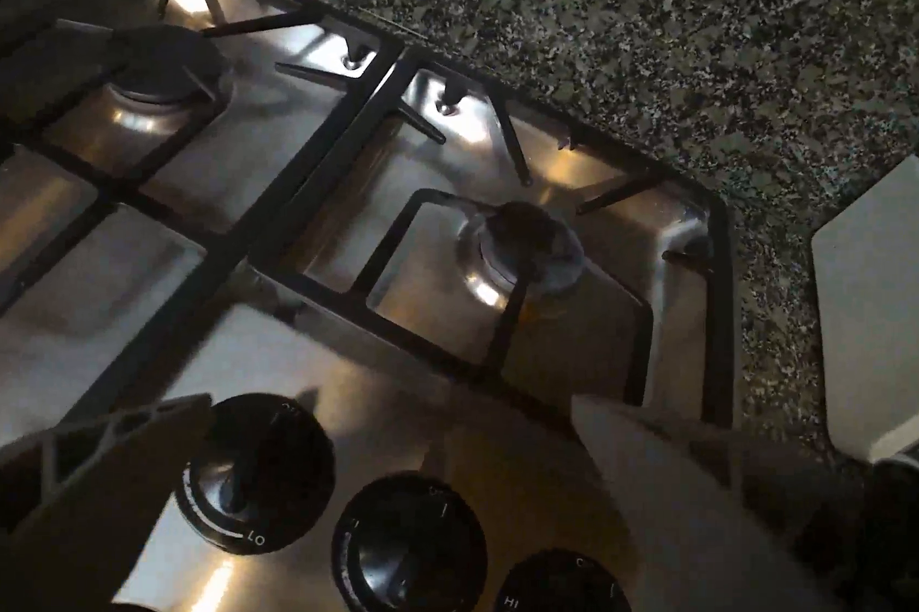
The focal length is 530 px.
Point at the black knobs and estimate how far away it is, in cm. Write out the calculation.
Position in the image: (407, 553)
Edges: (340, 592), (479, 523)
Size in the image = √((479 - 340)² + (592 - 523)²) = 155 px
Actual size ≈ 6.6 cm
Distance from the camera = focal length · actual size / size in the image = 530 · 6.6 / 155 = 22.6 cm
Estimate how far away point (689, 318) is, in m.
0.325
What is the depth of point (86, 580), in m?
0.070
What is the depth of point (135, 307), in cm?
27.7
